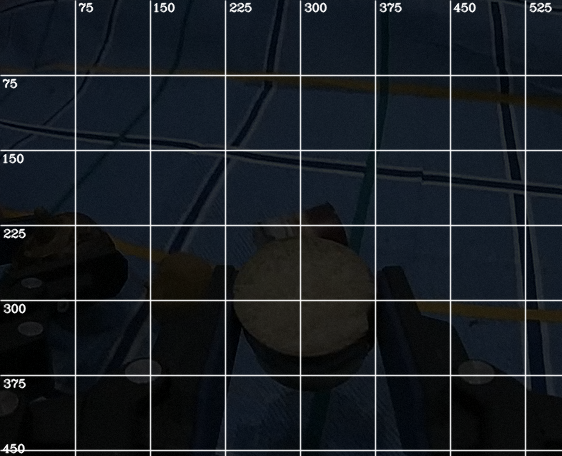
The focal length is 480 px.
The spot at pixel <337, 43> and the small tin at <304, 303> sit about 239 millimeters from each other.
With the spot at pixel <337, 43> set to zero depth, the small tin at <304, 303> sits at -192 millimeters.
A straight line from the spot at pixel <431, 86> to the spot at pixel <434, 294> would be 155 millimeters long.
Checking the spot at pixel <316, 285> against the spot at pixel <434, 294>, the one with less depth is the spot at pixel <316, 285>.
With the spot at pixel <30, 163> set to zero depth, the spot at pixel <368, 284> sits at -163 millimeters.
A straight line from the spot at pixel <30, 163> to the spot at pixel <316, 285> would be 239 millimeters long.
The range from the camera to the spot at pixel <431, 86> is 281 millimeters.
